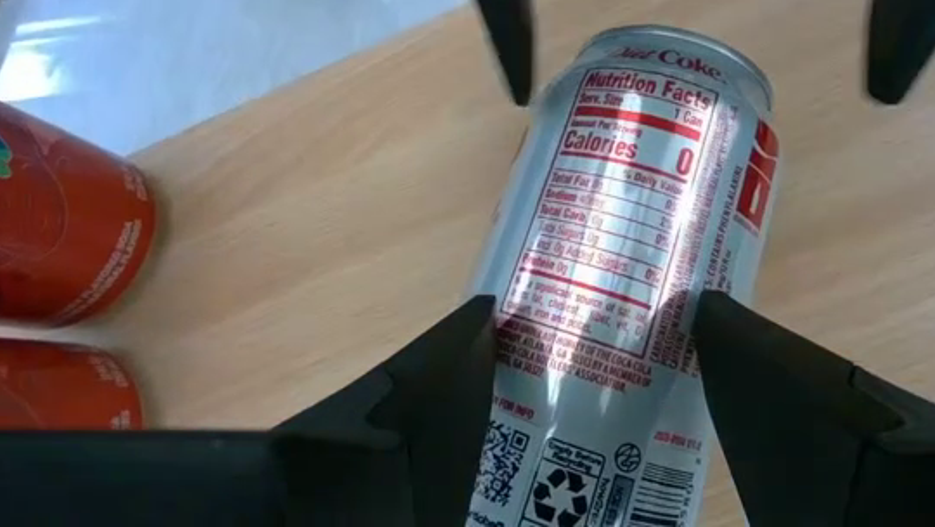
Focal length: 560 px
To line up with the red can at x=70, y=207, the gripper must shift left.
Moving straight along its axis, the tool tip reaches the level of the red can at x=70, y=207 after 0.06 m.
In this image, the depth of the silver can at x=634, y=208 is roughly 0.11 m.
The end effector points straight at the silver can at x=634, y=208 after shifting 0.01 m to the right and 0.02 m up.
